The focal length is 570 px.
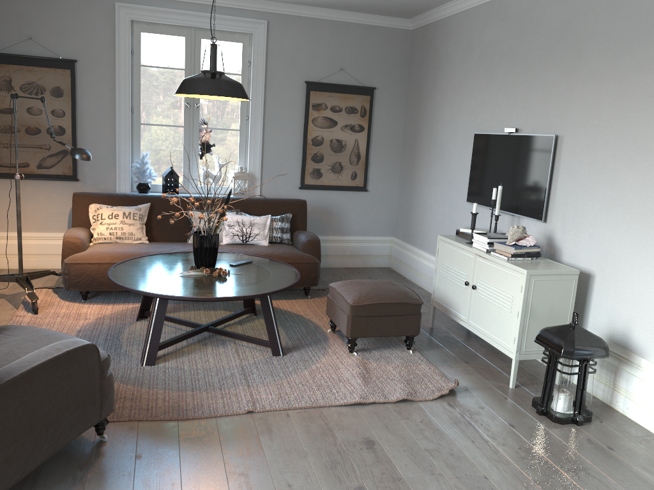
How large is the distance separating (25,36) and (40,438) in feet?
14.1

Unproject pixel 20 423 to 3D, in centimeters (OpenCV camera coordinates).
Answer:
(-115, 68, 213)

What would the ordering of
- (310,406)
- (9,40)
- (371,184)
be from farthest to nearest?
(371,184) → (9,40) → (310,406)

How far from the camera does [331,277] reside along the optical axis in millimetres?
5940

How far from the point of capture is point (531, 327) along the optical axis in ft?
11.4

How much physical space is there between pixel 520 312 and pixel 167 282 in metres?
2.19

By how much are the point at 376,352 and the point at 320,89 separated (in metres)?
3.16

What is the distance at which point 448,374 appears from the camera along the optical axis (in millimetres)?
3661

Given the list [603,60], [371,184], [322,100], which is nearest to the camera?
[603,60]

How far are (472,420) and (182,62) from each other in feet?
14.3

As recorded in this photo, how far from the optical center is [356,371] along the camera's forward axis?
3.52 meters

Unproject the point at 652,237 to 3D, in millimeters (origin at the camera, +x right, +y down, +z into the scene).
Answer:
(1802, -24, 3136)

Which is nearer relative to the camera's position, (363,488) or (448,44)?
(363,488)

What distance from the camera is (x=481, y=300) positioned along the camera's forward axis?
384cm

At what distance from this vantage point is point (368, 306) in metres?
3.76

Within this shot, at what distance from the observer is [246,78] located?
5.82 metres

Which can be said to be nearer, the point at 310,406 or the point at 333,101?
the point at 310,406

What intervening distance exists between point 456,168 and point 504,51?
1.11 meters

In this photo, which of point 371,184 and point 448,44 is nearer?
point 448,44

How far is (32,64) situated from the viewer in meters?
5.19

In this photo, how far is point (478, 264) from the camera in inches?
153

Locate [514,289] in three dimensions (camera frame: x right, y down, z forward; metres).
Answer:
(1.15, 0.30, 3.49)

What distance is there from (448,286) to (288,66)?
2.99m
